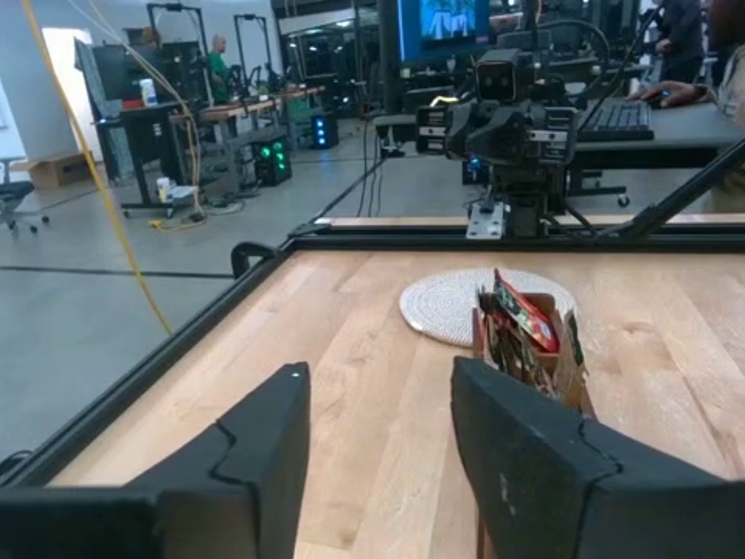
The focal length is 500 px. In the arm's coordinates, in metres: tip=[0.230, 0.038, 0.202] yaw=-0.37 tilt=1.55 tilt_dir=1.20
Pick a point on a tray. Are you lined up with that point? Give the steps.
Tray: at (534, 350)
Where the gripper would land, going straight down: below the picture
Gap right in the picture ≈ 0.133 m
Gap up in the picture ≈ 0.244 m
Picture right, in the arm's axes = (cos(yaw), sin(yaw)) = (cos(-0.37), sin(-0.37)) = (0.932, -0.362)
Picture up, in the arm's axes = (-sin(yaw), cos(yaw)) = (0.362, 0.932)
Move = gap right × picture right + gap up × picture up = 0.133 × (0.932, -0.362) + 0.244 × (0.362, 0.932) = (0.212, 0.179) m
New position = tip + move = (0.230, 0.038) + (0.212, 0.179) = (0.442, 0.217) m
Distance to move = √(0.212² + 0.179²) = 0.277 m
Lined up (within 0.02 m)? 0.277 ≥ 0.02, so no
